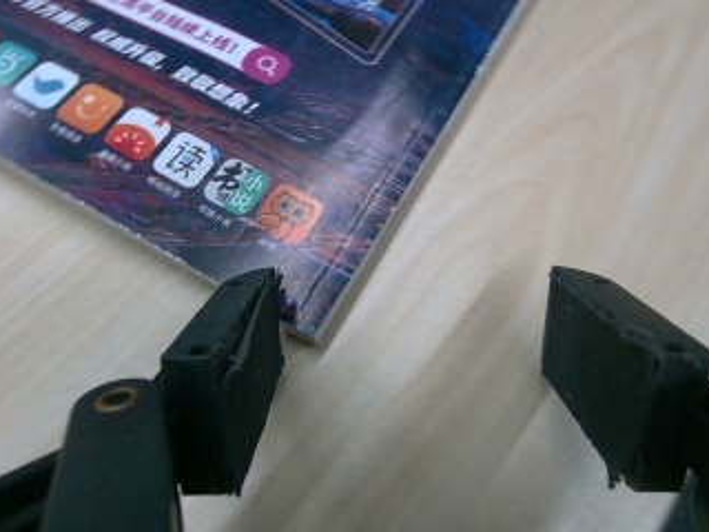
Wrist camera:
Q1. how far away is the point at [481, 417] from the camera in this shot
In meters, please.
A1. 0.104

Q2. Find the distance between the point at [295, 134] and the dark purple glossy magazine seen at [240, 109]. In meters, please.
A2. 0.017

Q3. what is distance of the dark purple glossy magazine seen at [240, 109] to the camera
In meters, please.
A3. 0.133

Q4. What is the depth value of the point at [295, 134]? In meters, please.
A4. 0.130

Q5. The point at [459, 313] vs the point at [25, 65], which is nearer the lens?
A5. point at [459, 313]

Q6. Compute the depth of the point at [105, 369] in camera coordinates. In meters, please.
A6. 0.111

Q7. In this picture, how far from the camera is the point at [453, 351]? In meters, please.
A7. 0.110

